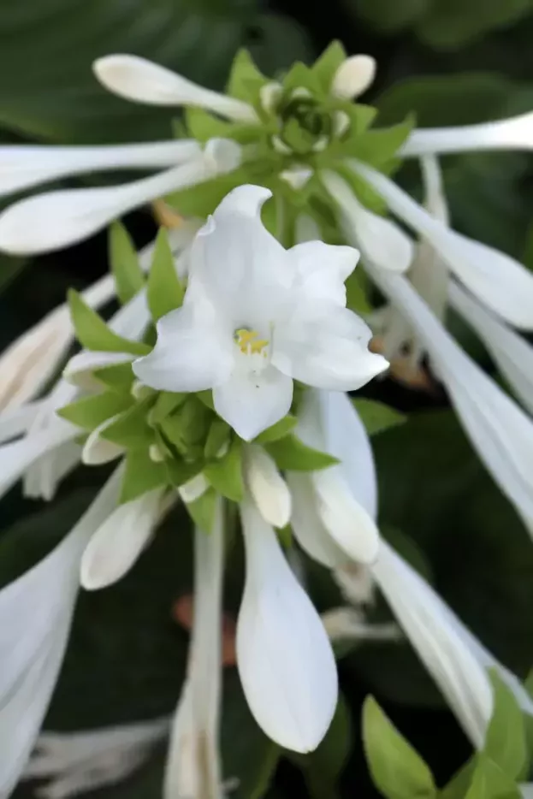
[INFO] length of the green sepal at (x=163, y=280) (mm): 25
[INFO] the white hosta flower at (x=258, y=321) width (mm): 57
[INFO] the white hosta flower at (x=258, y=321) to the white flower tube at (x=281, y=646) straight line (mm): 92
